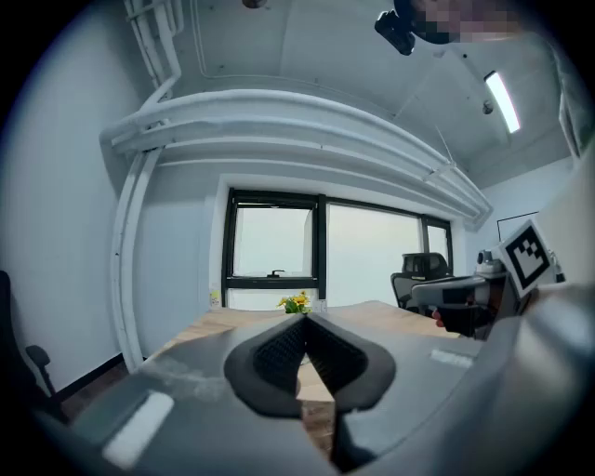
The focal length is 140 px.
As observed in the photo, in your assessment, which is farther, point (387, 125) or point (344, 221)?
point (344, 221)

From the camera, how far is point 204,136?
0.736 metres

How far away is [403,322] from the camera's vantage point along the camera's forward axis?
0.640m

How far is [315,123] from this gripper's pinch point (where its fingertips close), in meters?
1.074

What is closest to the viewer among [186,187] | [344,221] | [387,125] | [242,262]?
[387,125]

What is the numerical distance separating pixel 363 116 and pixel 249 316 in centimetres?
148.2

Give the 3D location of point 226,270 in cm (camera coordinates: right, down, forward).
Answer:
(-66.1, 26.4, 116.3)

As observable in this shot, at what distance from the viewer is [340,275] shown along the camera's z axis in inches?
54.39

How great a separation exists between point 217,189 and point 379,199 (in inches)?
61.95

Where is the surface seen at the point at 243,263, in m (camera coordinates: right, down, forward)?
(-0.544, 0.219, 1.279)

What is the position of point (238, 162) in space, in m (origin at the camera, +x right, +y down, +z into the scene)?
(-0.520, -0.667, 1.040)

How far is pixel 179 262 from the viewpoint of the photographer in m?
0.864

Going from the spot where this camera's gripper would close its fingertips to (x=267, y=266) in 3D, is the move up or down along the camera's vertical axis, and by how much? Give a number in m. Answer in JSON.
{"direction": "down", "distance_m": 0.193}

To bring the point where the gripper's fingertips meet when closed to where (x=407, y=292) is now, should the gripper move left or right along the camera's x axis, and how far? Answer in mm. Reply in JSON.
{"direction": "right", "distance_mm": 767}

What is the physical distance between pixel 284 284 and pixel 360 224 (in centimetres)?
104.0

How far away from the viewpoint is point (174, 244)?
2.858ft

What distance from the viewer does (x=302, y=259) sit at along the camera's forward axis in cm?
137.9

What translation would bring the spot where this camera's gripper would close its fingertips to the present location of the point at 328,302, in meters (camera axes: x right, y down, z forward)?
(0.279, 0.567, 1.212)

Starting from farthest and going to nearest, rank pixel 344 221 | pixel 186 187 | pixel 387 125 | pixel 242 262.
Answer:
pixel 344 221 > pixel 242 262 > pixel 186 187 > pixel 387 125

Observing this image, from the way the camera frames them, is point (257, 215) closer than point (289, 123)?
No

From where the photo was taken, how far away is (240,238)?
4.266ft

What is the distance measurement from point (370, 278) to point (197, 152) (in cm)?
213.6

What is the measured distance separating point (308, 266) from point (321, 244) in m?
0.251

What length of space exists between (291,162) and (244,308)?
4.544 ft

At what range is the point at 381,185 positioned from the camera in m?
1.246

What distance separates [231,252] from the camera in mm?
1206

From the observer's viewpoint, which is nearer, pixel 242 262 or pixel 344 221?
pixel 242 262
